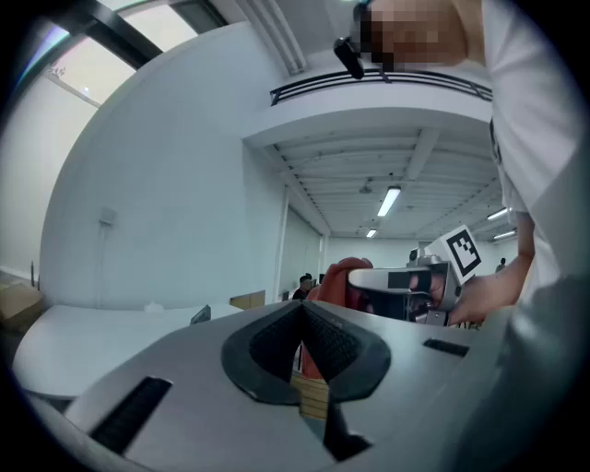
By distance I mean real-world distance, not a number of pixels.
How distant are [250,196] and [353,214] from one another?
290.8cm

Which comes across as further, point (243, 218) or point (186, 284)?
point (243, 218)

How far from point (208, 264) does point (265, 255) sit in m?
0.804

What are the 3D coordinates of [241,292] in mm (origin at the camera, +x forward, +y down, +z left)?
(1332, 599, 567)

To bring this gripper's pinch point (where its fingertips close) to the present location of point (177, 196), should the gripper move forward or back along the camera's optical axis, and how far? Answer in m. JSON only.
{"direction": "forward", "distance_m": 0.635}

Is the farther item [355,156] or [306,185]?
[306,185]

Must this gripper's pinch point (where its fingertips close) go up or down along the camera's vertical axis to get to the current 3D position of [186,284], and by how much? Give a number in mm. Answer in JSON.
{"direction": "down", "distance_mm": 297}

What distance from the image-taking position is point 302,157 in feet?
5.915

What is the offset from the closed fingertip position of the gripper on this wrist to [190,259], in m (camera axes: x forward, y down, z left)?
(0.741, 0.121, 0.771)

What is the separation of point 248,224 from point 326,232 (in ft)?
10.591

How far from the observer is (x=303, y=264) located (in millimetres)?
3601

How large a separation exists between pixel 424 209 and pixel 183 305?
4.403m

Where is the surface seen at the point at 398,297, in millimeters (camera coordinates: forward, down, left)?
(148, 81, -132)

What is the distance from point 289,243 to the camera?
2.876 m

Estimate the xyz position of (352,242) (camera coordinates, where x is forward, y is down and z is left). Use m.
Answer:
(4.322, 0.250, -1.812)

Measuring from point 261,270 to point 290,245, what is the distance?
1.340 m

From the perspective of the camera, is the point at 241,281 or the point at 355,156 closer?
the point at 241,281

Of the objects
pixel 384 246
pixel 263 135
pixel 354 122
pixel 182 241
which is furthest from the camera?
pixel 384 246

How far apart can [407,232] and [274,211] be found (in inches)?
176.80

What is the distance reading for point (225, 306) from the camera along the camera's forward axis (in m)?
0.920

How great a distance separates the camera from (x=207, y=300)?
95.7cm

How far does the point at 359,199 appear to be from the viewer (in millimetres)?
2753

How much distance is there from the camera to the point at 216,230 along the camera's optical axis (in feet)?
3.503

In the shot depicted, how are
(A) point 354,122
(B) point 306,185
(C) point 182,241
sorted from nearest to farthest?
(C) point 182,241 → (A) point 354,122 → (B) point 306,185

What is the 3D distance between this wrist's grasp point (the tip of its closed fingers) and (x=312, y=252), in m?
4.060

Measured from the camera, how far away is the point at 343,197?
280.1cm

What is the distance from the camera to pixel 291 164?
6.488ft
